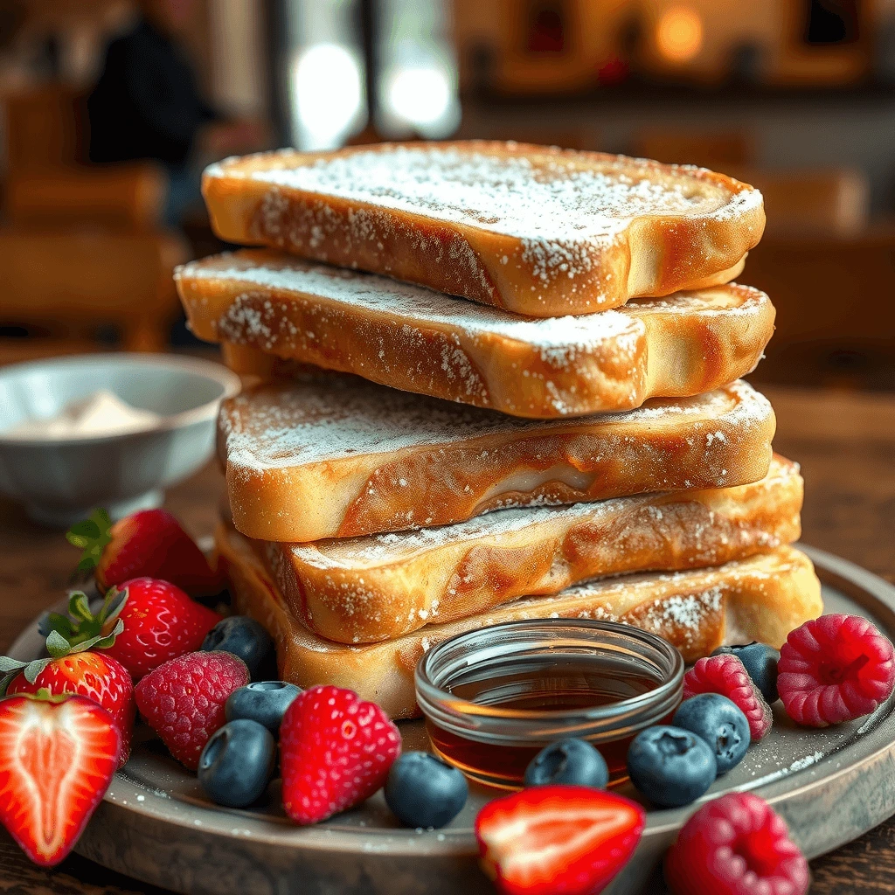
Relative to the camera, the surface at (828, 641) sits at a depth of 33.6 cm.
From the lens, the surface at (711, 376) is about 36.5 cm away.
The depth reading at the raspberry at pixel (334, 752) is 30.7 cm.
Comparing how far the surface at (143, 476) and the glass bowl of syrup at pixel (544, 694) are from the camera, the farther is the surface at (143, 476).
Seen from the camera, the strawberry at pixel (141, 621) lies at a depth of 35.9 cm.
